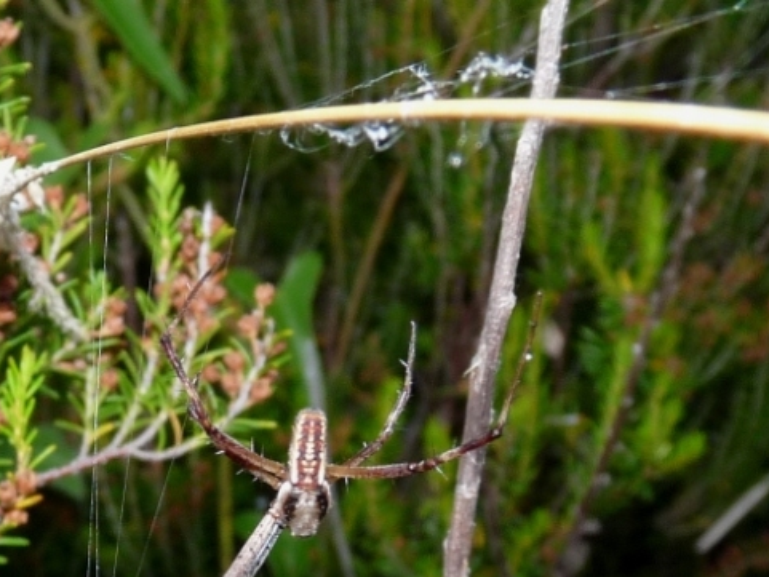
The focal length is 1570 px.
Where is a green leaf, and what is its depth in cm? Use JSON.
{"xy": [301, 323], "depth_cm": 18.8}
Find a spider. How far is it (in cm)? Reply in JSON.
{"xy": [288, 504], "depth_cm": 15.5}
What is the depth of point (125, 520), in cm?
21.3
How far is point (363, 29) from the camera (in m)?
0.23
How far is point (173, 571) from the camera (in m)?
0.22
